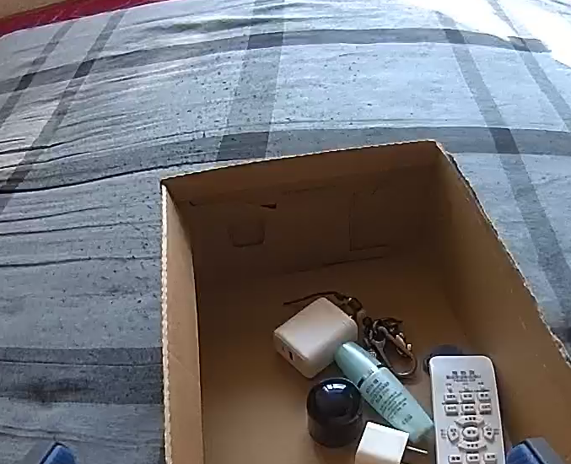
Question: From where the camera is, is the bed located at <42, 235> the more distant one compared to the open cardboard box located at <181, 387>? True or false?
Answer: True

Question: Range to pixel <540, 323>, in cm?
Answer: 26.6 cm

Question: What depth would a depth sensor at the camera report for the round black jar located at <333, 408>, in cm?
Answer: 31.5 cm

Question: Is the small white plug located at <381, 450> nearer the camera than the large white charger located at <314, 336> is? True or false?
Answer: True

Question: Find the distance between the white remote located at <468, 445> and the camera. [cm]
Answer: 29.9 cm

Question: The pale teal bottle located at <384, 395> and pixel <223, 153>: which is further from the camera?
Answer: Pixel <223, 153>

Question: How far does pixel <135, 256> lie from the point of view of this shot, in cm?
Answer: 48.4 cm

